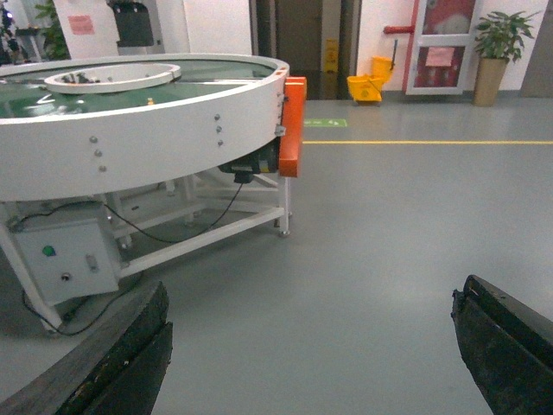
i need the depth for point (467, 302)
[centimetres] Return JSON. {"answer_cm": 9.5}
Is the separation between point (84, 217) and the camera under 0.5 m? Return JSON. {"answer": false}
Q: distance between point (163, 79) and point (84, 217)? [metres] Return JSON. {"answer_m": 0.770}
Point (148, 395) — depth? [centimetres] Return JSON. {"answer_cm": 9.5}
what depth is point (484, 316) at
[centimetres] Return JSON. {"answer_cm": 8.6}
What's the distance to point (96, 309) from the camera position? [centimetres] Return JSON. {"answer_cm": 147.3}
